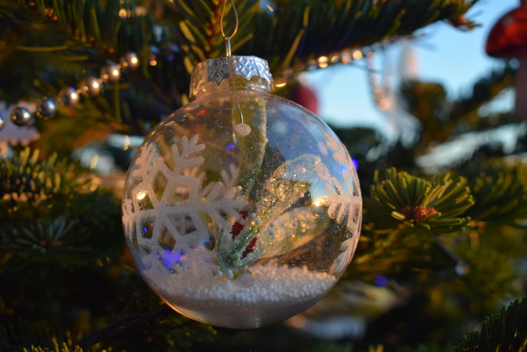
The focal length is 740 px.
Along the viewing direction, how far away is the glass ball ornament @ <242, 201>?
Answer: 22.8 centimetres, roughly.
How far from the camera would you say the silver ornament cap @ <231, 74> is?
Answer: 24.9 centimetres or so.
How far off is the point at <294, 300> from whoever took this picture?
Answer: 23.9 centimetres, roughly.
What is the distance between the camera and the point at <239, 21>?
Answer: Estimated at 27.8 centimetres.
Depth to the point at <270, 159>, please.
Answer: Estimated at 23.3 centimetres.
